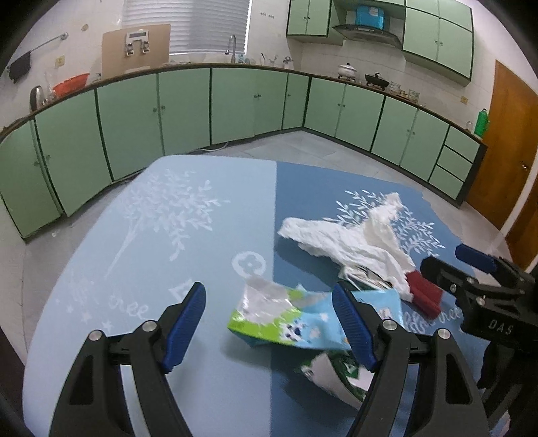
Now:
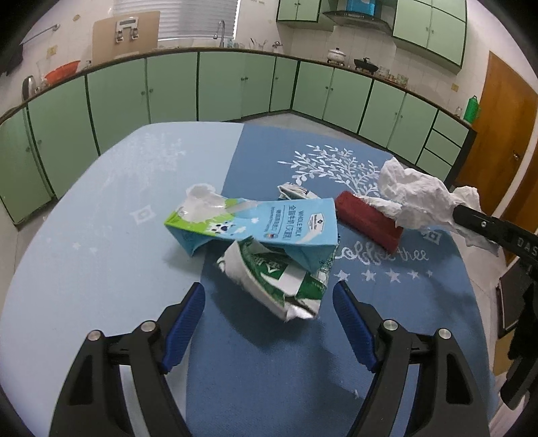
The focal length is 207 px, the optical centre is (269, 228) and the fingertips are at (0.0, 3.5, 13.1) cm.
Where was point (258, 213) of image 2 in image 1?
[326, 308]
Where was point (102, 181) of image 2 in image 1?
[123, 233]
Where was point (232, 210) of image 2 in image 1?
[299, 305]
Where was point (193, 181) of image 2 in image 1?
[237, 247]
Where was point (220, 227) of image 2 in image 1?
[292, 329]
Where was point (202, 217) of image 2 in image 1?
[268, 316]
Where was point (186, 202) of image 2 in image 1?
[246, 297]
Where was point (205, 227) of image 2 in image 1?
[278, 332]
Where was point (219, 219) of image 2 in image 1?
[287, 317]
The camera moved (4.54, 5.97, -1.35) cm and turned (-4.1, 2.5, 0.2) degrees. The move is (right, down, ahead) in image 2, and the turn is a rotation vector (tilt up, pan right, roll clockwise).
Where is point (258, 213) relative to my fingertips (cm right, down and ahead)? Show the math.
Same point in image 1: (326, 308)
Lens distortion: too large to triangulate
Depth by eye ≈ 14.8 cm
Right of the camera = (x - centre x) × depth / focal length = (258 - 269) × 14.8 / 207 = -0.8 cm
Down from the camera = (y - centre y) × depth / focal length = (213 - 228) × 14.8 / 207 = -1.1 cm
Offset = (right, down, depth) - fingertips = (-0.8, -1.1, 14.8) - (0.0, 3.5, 13.1) = (-0.8, -4.6, 1.7) cm
Between the fingers? no
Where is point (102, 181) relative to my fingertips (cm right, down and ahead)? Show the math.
Same point in image 1: (123, 233)
Lens distortion: too large to triangulate
Depth by eye ≈ 21.3 cm
Right of the camera ≈ -23.4 cm
Down from the camera ≈ -6.7 cm
Offset = (right, down, depth) - fingertips = (-23.4, -6.7, 21.3) - (0.0, 3.5, 13.1) = (-23.4, -10.2, 8.2) cm
Between the fingers? no
